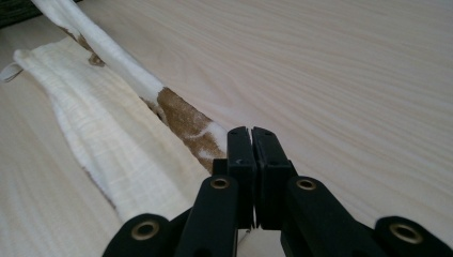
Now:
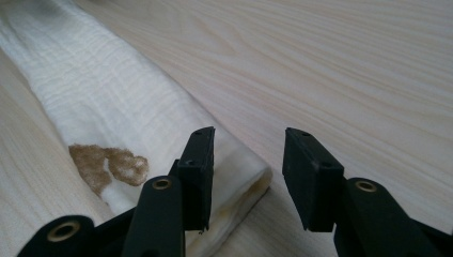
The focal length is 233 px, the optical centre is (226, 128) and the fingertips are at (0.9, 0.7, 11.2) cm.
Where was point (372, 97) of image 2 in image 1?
[346, 153]
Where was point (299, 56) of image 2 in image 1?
[287, 110]
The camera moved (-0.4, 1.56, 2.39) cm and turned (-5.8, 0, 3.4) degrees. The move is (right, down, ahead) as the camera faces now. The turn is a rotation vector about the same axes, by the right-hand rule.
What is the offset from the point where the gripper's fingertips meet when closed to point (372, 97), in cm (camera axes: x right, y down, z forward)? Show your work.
In image 1: (346, 153)
Lens distortion: small
Without the rotation = (346, 153) rotated by (5.8, 0, -3.4) degrees = (346, 122)
Parallax in x = 346 - 372 = -26 px
Pixels from centre = 346 - 226 = 120 px
Depth = (focal length * move right - pixels from centre * move ahead) / parallax = (233 * (-0.4) - 120 * 2.39) / (-26) = (-93.2 - 286.8) / (-26) = -380 / (-26) = 14.6 cm
Right of the camera = (x - centre x) * depth / focal length = (372 - 226) * 14.6 / 233 = 9.1 cm
Down from the camera = (y - centre y) * depth / focal length = (97 - 128) * 14.6 / 233 = -1.9 cm
From the fingertips = (right, down, depth) - fingertips = (9.1, -1.9, 14.6) - (0.9, 0.7, 11.2) = (8.2, -2.6, 3.4) cm
Between the fingers? no
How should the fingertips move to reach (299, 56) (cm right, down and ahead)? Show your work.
In image 1: (287, 110)
Lens distortion: small
Without the rotation = (287, 110) rotated by (5.8, 0, -3.4) degrees = (286, 82)
Parallax in y = 82 - 56 = 26 px
Pixels from centre = 82 - 128 = -46 px
Depth = (focal length * move down - pixels from centre * move ahead) / parallax = (233 * 1.56 - (-46) * 2.39) / 26 = (363.48 - (-109.94)) / 26 = 473.42 / 26 = 18.2 cm
Right of the camera = (x - centre x) * depth / focal length = (299 - 226) * 18.2 / 233 = 5.7 cm
Down from the camera = (y - centre y) * depth / focal length = (56 - 128) * 18.2 / 233 = -5.6 cm
From the fingertips = (right, down, depth) - fingertips = (5.7, -5.6, 18.2) - (0.9, 0.7, 11.2) = (4.8, -6.3, 7.0) cm
Between the fingers? no
